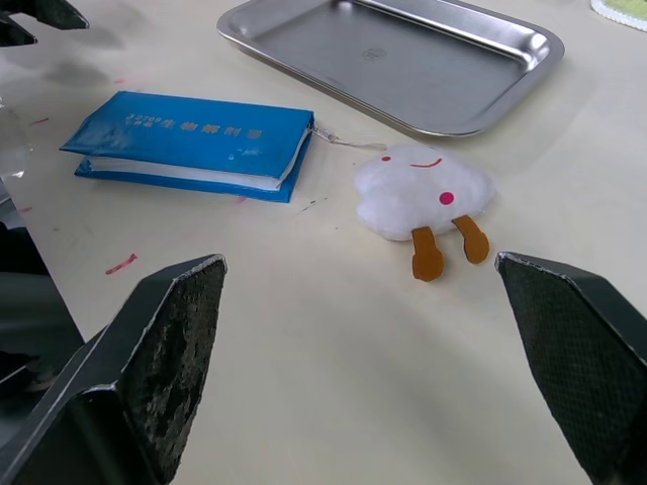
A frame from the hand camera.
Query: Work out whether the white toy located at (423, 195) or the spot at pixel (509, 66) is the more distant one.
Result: I think the spot at pixel (509, 66).
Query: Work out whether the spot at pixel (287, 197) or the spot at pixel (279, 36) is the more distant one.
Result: I think the spot at pixel (279, 36).
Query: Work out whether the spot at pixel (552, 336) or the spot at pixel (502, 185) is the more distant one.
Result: I think the spot at pixel (502, 185).
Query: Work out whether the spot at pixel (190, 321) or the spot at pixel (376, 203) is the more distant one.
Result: I think the spot at pixel (376, 203).
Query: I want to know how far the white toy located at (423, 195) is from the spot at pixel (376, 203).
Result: That's roughly 0.029 meters.
